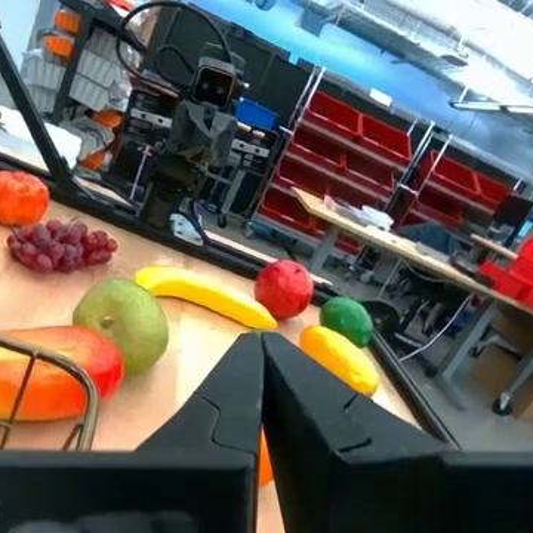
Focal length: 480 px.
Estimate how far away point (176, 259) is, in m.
0.715
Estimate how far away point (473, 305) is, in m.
3.222
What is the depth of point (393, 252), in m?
2.658
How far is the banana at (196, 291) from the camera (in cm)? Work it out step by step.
Actual size ≈ 17.8 cm
Endpoints: (138, 271), (272, 317)
Apparent size = √((272 − 138)² + (317 − 271)²) = 142 px
Depth = focal length × actual size / apparent size = 480 × 17.8 / 142 = 60.2 cm
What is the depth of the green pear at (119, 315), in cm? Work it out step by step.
Actual size ≈ 7.7 cm
Endpoints: (91, 289), (161, 354)
Apparent size = √((161 − 91)² + (354 − 289)²) = 96 px
Depth = focal length × actual size / apparent size = 480 × 7.7 / 96 = 38.5 cm
